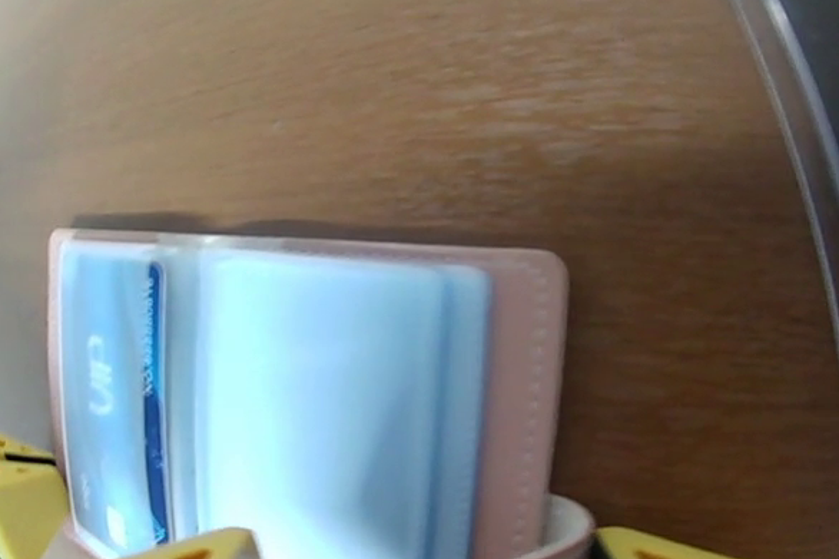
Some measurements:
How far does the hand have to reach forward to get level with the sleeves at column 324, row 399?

The sleeves at column 324, row 399: 0.026 metres.

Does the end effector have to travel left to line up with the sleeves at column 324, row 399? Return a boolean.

true

